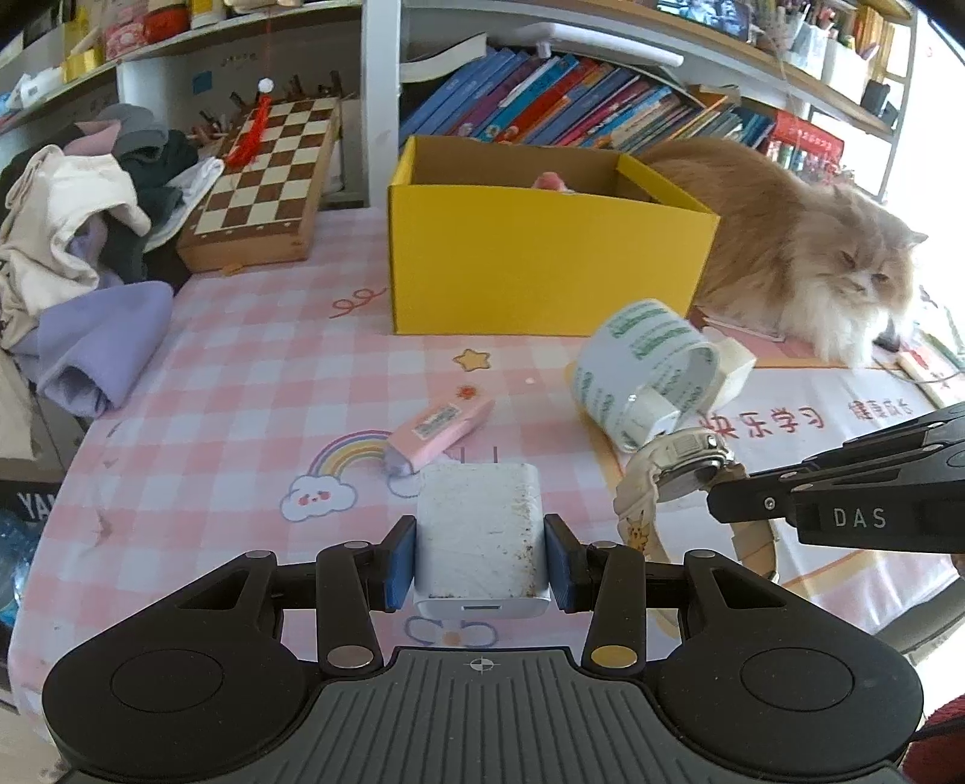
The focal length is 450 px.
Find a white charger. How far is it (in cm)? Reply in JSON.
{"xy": [480, 556], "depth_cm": 13.1}
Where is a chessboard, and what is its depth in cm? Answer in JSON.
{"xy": [256, 216], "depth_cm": 38.9}
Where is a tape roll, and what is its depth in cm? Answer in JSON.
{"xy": [645, 347], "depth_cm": 22.0}
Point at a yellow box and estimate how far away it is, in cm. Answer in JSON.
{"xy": [487, 254], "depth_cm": 29.5}
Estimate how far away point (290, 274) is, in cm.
40.4
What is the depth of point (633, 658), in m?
0.059
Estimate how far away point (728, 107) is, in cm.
55.2
